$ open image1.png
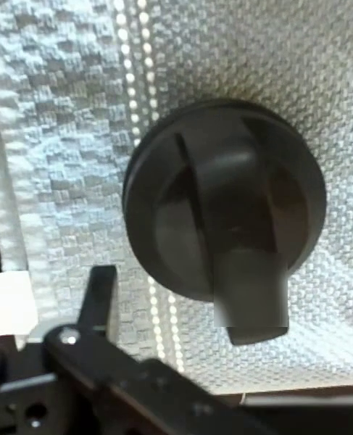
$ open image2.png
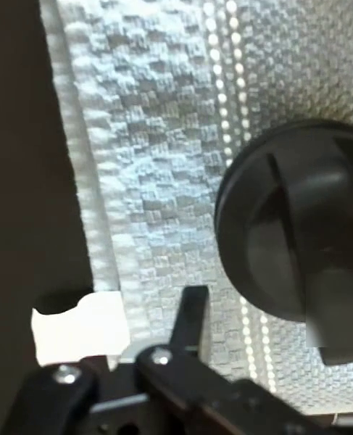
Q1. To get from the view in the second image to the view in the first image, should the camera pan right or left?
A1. right

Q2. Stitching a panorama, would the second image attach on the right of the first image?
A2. no

